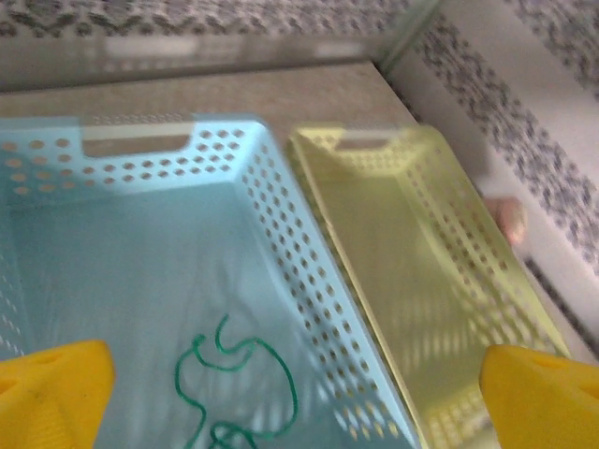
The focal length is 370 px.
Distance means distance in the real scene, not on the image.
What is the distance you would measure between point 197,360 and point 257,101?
311 mm

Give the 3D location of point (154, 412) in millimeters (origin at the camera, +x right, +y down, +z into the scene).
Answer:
(-96, 128, 254)

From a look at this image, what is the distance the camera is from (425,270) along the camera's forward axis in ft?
1.408

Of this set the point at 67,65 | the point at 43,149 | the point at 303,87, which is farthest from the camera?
the point at 303,87

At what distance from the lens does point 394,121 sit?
55.8cm

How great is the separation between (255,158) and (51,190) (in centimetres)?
16.4

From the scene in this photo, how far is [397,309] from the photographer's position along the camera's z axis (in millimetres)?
385

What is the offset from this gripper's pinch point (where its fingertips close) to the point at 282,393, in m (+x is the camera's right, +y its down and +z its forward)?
(-0.010, 0.099, 0.202)

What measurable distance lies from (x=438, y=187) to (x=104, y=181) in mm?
357

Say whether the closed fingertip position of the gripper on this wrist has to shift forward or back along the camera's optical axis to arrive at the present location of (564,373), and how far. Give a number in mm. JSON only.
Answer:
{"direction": "back", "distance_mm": 20}

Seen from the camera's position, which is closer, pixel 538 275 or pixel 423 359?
pixel 423 359

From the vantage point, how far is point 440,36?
0.585 m

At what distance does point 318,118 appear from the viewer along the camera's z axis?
0.488m

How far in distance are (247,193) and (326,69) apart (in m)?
0.294

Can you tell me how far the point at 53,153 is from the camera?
250 millimetres

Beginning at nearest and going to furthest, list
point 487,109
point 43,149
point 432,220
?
point 43,149 < point 432,220 < point 487,109

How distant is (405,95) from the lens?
662 mm

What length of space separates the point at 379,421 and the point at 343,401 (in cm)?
3.8

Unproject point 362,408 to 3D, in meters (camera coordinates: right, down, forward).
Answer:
(0.051, 0.134, 0.271)

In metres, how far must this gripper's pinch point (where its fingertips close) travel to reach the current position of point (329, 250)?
0.200

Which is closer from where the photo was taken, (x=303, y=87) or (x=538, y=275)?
(x=303, y=87)

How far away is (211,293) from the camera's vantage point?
311 millimetres

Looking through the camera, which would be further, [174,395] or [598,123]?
[598,123]

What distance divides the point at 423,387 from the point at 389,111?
0.396m

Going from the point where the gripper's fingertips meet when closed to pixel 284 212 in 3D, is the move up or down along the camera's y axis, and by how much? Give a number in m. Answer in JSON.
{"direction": "up", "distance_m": 0.047}

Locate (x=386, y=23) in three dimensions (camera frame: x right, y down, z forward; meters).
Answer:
(0.149, -0.327, 0.585)

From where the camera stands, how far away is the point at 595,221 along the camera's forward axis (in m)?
0.504
